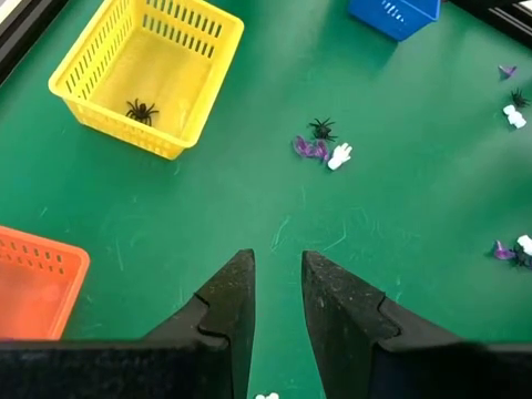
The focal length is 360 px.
1. Is the black spider @ (321, 133) to the right of the tool center point of the end effector? Write 1 for yes and 0 for no.
1
2. Would moving the gripper ahead by 30 inches carry its fingertips past the black spider @ (321, 133)? Write 1 for yes and 0 for no.
1
